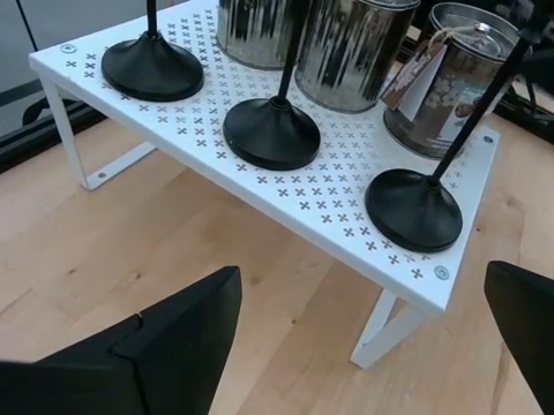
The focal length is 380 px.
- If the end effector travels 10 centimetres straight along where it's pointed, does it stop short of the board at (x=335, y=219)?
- yes
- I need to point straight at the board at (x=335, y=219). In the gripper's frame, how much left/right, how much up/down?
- left by 0.5 centimetres and down by 3.0 centimetres
